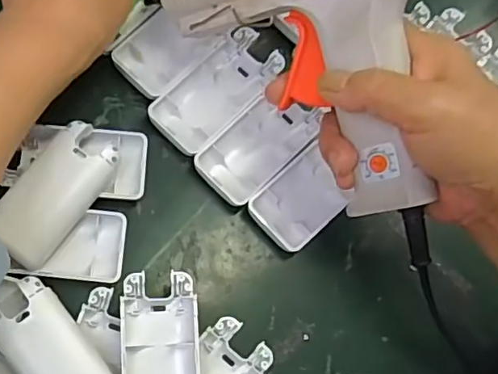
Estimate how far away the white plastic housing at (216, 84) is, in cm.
37.6
